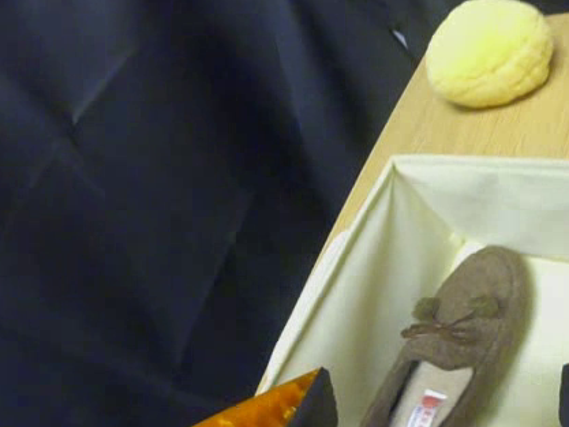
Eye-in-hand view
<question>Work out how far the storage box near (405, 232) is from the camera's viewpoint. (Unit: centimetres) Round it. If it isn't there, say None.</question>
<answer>That's 33 cm.</answer>
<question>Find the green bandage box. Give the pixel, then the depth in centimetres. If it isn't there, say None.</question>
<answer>None</answer>
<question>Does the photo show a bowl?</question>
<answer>No</answer>
